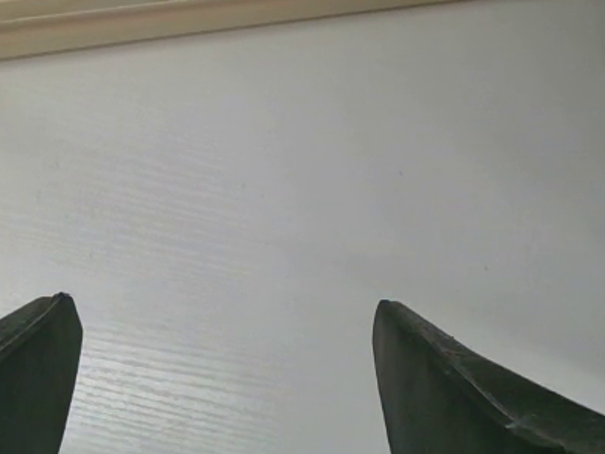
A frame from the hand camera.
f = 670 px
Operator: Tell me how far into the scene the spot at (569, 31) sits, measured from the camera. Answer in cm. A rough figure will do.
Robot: About 45 centimetres from the camera.
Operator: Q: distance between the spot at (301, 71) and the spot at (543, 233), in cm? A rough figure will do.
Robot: 16 centimetres
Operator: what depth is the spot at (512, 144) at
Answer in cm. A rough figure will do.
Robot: Maybe 40 centimetres.
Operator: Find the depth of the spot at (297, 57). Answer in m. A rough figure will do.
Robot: Estimated at 0.38 metres.
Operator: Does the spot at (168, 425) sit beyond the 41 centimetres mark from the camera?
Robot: No
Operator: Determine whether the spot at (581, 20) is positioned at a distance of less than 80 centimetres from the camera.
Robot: Yes
